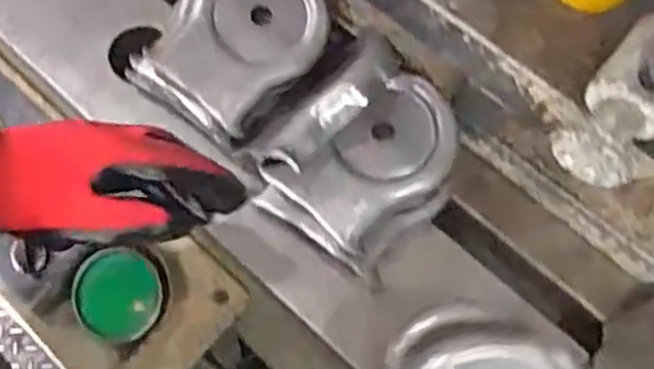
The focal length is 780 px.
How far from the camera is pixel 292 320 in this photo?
0.577 m

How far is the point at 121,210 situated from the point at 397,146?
21.0 cm

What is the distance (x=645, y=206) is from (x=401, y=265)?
0.541 feet

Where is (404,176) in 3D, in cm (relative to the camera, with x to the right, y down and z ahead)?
(4.8, -0.6, 53.2)

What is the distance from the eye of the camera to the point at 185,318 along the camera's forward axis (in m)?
0.612

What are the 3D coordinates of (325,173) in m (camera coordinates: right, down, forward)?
(-0.003, -0.008, 0.529)

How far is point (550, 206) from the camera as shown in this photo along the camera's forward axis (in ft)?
1.921

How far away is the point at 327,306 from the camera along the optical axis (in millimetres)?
562

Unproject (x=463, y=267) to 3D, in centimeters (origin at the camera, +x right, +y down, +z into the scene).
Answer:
(9.3, 5.7, 58.9)

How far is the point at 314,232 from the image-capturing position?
541mm

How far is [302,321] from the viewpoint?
562mm

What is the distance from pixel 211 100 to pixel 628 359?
0.321 m

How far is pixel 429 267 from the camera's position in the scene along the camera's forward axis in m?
0.591

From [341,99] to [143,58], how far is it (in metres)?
0.145

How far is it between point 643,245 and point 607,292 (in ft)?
0.154

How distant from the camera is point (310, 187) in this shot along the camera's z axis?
1.734 feet

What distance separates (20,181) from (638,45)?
1.138ft

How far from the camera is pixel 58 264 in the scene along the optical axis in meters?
0.615
